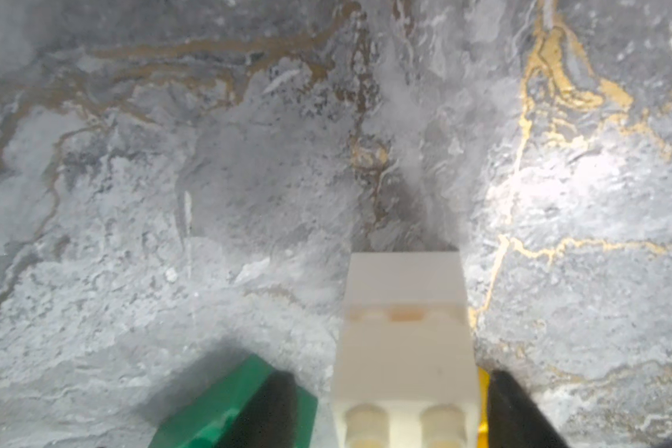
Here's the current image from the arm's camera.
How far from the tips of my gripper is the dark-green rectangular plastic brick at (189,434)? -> 8cm
